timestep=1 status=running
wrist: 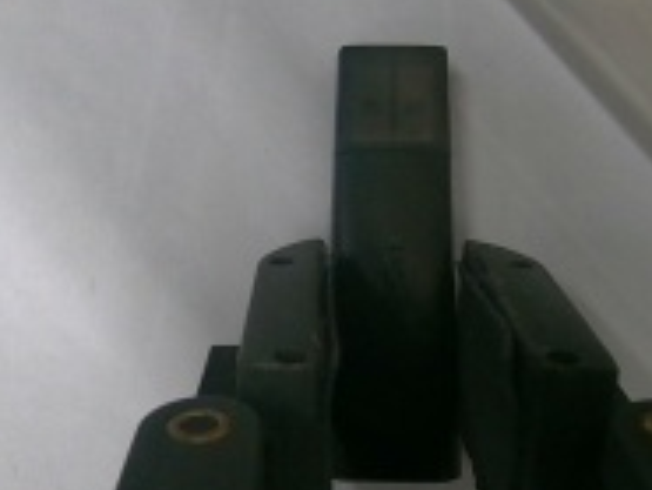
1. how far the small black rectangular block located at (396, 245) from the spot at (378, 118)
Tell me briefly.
Best guess: 16 mm.
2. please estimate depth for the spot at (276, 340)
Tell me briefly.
77 mm, roughly.
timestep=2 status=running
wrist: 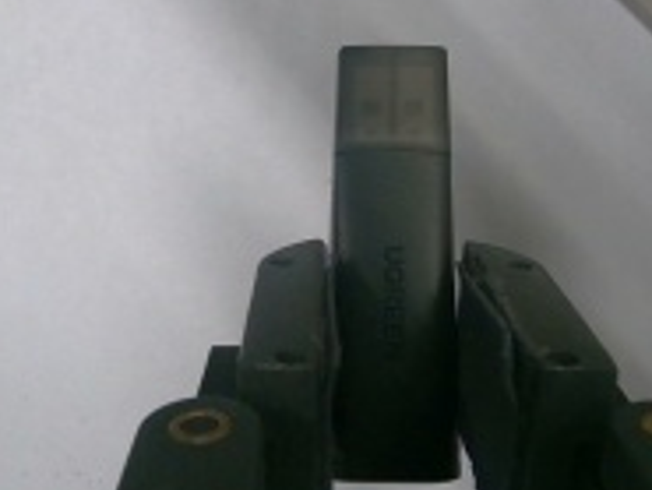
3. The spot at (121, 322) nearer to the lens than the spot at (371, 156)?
No.
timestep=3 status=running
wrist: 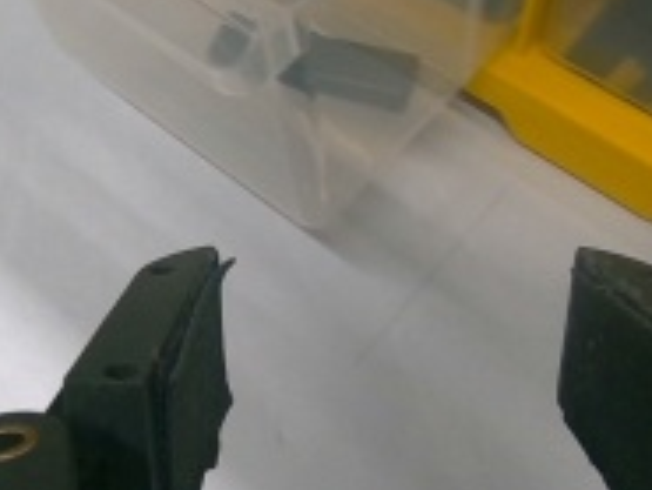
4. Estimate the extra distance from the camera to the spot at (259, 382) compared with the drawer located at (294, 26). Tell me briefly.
About 70 mm further away.
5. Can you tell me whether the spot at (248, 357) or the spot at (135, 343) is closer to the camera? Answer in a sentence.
The spot at (135, 343) is nearer.
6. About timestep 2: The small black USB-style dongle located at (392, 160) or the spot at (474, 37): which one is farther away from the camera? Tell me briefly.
Farther: the spot at (474, 37)
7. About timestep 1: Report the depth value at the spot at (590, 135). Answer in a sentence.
I'd say 117 mm.
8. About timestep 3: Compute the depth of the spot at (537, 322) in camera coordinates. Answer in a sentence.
I'd say 218 mm.
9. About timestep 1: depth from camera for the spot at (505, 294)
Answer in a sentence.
The camera is 83 mm from the spot at (505, 294).
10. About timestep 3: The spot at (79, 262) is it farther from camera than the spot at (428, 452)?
Yes.
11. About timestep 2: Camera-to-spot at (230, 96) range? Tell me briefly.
172 mm, roughly.
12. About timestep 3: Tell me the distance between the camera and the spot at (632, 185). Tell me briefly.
Somewhere near 227 mm.
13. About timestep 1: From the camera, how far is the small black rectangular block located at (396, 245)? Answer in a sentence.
I'd estimate 90 mm.
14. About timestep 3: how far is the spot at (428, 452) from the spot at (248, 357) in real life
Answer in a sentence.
I'd say 57 mm.
